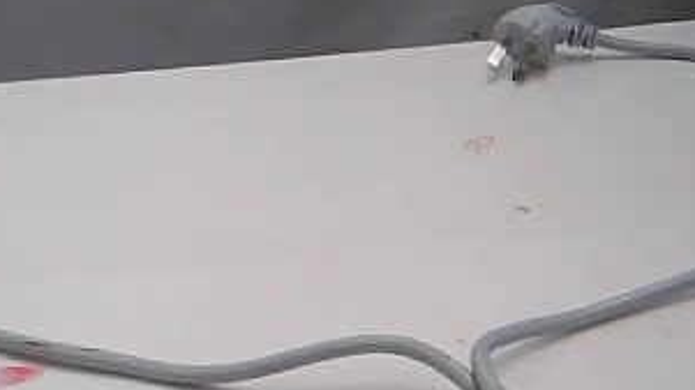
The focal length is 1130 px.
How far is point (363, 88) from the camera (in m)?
0.635
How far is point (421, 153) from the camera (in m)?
0.563
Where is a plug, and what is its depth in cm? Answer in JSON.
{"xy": [529, 33], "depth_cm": 62.2}
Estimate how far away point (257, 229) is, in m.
0.512
